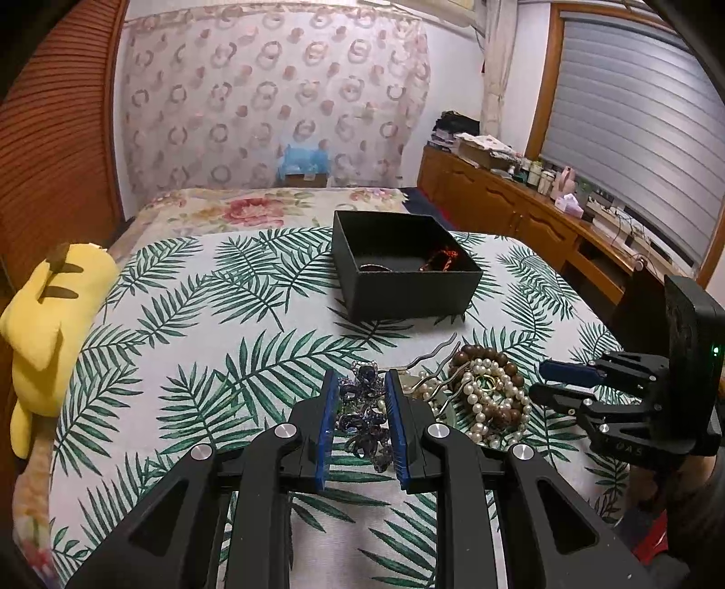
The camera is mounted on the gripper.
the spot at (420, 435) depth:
80 millimeters.
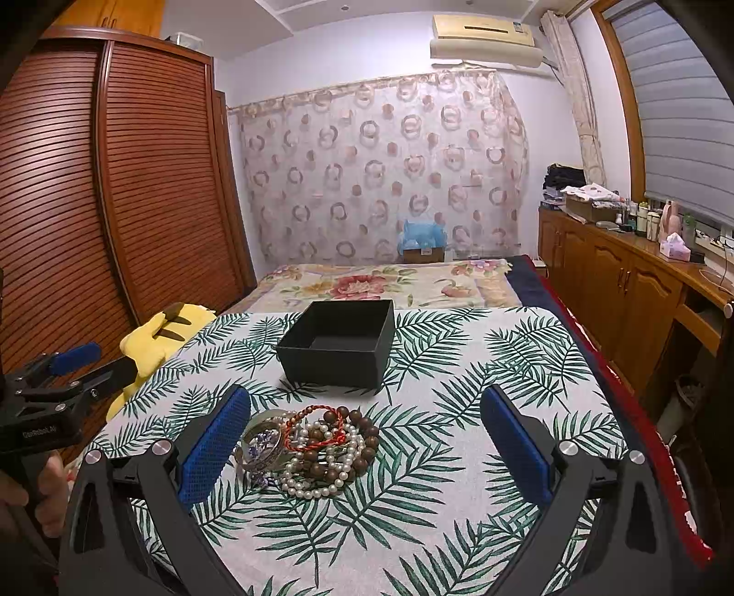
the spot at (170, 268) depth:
964 millimeters.
